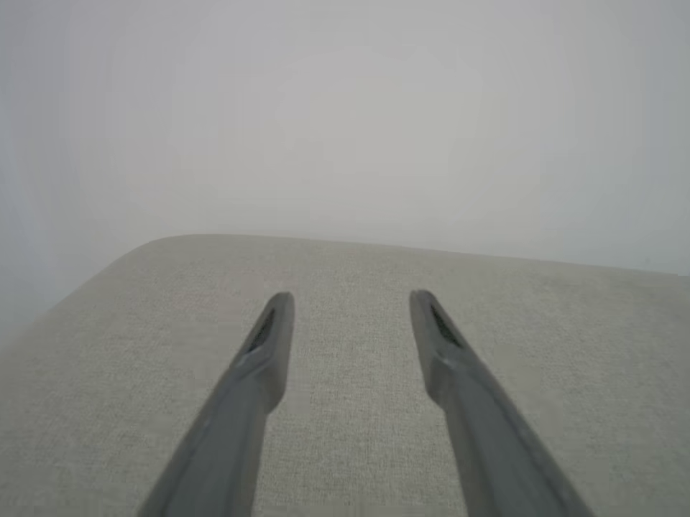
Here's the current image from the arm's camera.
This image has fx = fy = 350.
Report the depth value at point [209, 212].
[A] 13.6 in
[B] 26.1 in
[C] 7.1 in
B
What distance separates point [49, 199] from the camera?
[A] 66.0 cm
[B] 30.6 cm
A
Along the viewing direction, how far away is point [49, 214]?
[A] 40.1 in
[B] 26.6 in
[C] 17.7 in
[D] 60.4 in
B
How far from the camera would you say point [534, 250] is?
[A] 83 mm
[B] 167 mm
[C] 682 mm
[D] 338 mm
C
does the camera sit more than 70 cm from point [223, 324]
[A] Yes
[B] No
B
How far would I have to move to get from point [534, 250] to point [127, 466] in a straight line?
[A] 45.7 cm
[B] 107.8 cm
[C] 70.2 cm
C
